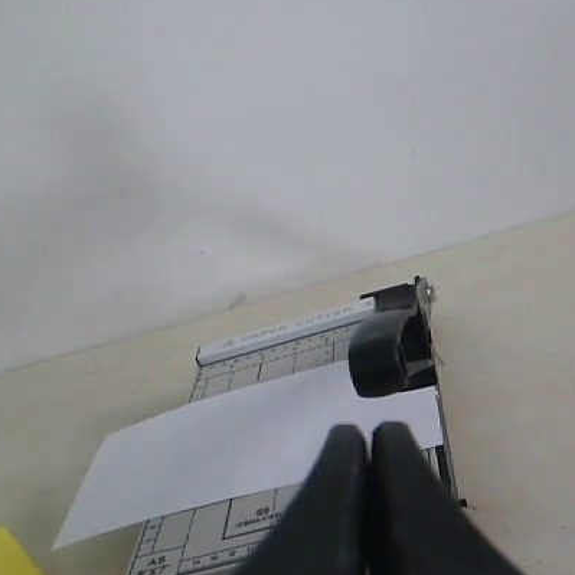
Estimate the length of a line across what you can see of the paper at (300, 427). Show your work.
Real size ≈ 25.0 cm
Opposite edges: (79, 487), (434, 391)
Size in the image = √((434 − 79)² + (487 − 391)²) = 368 px
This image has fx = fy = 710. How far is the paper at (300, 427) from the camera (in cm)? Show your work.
Depth = focal length × real size ÷ size in the image = 710 × 25.0 ÷ 368 = 48.2 cm
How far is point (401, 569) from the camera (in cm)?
7.6
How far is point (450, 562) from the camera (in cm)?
7.6
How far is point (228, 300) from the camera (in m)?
0.722
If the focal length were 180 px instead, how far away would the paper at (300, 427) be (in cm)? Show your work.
Depth = focal length × real size ÷ size in the image = 180 × 25.0 ÷ 368 = 12.2 cm
